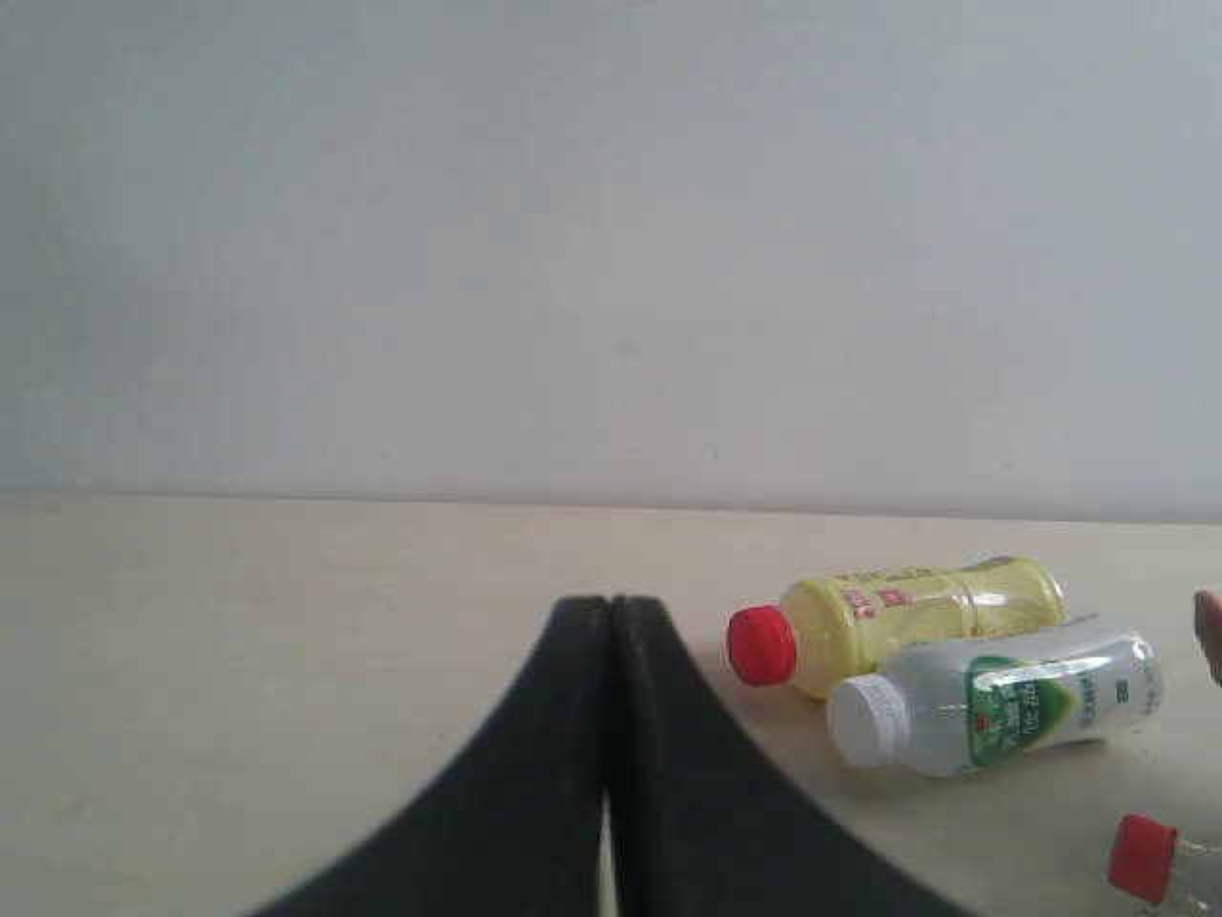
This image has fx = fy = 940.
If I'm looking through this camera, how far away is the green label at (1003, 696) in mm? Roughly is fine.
444 millimeters
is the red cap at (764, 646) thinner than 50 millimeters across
Yes
